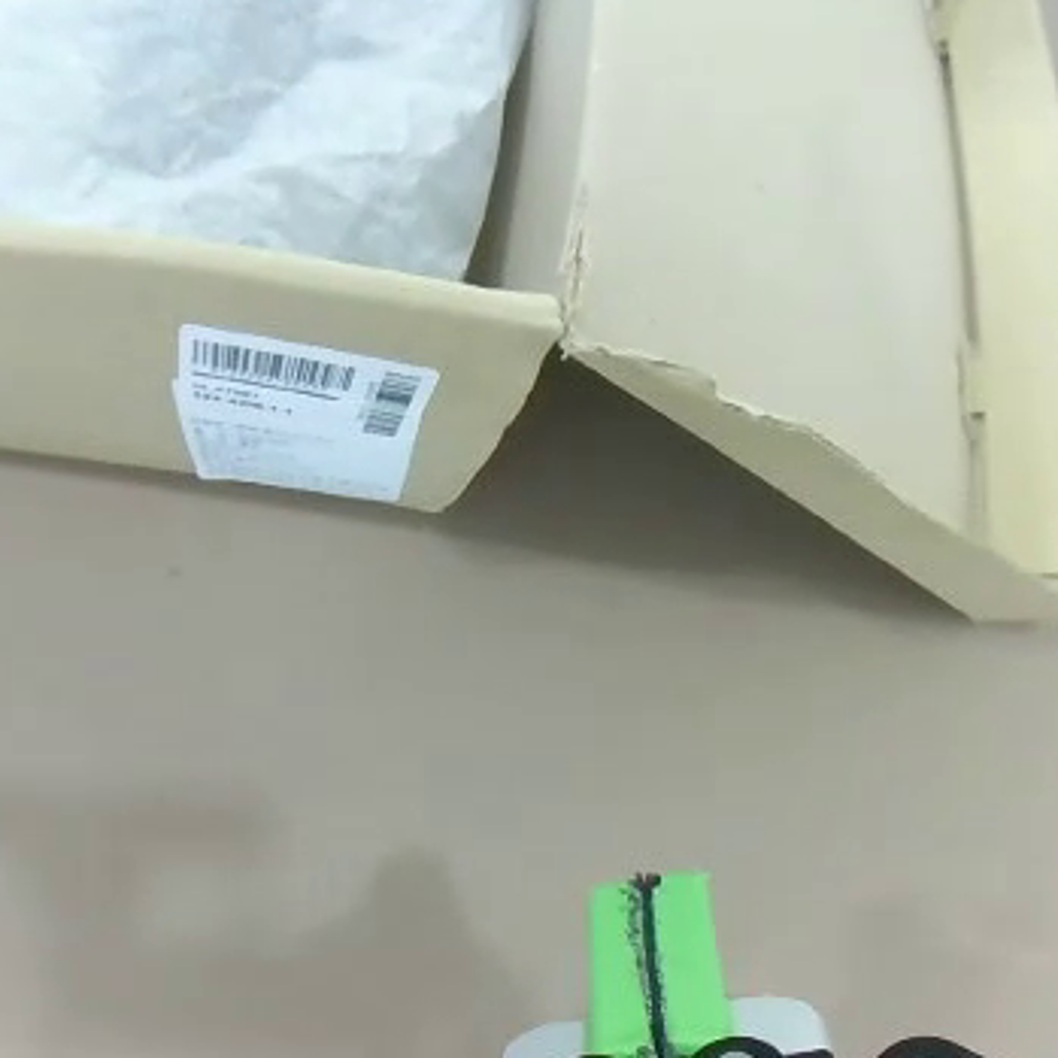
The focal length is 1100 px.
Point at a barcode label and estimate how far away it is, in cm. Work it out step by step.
Location: (304, 404)
Endpoints: (177, 398), (417, 438)
Size in the image = sqrt((417 - 177)^2 + (438 - 398)^2) = 243 px
Real size: about 5.2 cm
Depth = focal length * real size / size in the image = 1100 * 5.2 / 243 = 23.5 cm
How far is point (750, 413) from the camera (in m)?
0.179
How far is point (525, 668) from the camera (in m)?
0.296
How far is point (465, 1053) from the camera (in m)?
0.278
